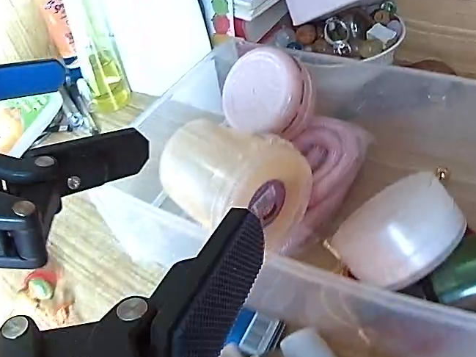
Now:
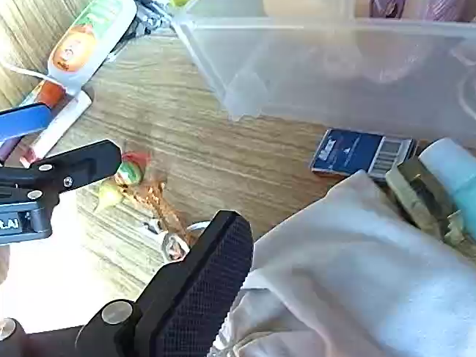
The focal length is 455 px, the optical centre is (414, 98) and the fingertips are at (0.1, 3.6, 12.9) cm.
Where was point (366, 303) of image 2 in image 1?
out of view
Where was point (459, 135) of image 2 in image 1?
[320, 326]
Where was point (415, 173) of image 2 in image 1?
out of view
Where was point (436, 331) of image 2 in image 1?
out of view
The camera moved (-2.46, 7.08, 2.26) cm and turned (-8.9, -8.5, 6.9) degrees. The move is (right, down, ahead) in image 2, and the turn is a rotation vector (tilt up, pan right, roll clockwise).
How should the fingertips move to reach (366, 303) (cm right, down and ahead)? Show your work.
In image 1: out of view, so can't triangulate
Depth by eye ≈ 13.2 cm
Right of the camera ≈ -1.5 cm
Down from the camera ≈ 6.4 cm
Offset = (right, down, depth) - fingertips = (-1.5, 6.4, 13.2) - (0.1, 3.6, 12.9) = (-1.6, 2.8, 0.3) cm
Would closing now pinch that exact spot? no
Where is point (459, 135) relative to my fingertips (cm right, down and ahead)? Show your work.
In image 1: (320, 326)
Lens distortion: too large to triangulate
Depth by eye ≈ 21.1 cm
Right of the camera = (x - centre x) * depth / focal length = (459 - 414) * 21.1 / 455 = 2.1 cm
Down from the camera = (y - centre y) * depth / focal length = (135 - 98) * 21.1 / 455 = 1.7 cm
Offset = (right, down, depth) - fingertips = (2.1, 1.7, 21.1) - (0.1, 3.6, 12.9) = (2.0, -1.9, 8.2) cm
Would closing now pinch that exact spot? no
